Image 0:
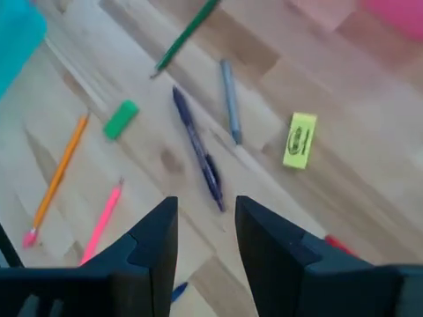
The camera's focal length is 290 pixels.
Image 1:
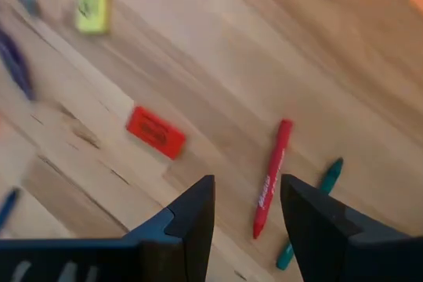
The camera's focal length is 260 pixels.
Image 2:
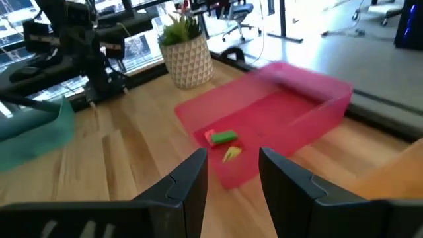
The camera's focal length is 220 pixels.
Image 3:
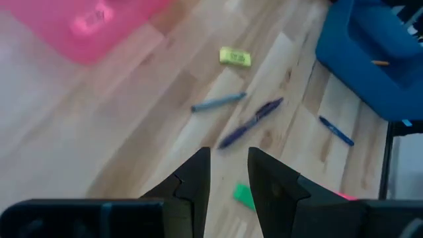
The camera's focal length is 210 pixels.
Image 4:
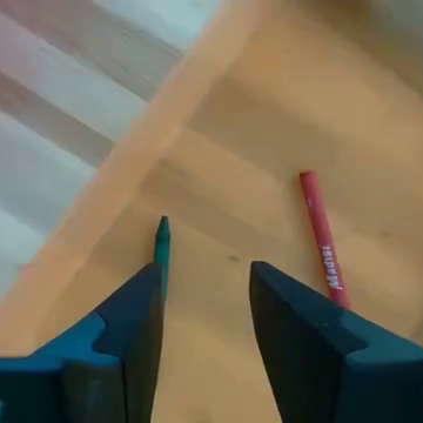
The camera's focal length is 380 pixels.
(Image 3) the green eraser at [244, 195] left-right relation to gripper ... Right.
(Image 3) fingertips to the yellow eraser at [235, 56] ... 9.5 inches.
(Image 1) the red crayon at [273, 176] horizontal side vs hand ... Right.
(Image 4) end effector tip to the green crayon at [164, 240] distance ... 3.5 inches.
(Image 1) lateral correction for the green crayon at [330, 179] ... Right.
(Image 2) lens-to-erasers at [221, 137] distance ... 15.3 inches.
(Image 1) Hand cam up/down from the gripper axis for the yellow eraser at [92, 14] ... Up.
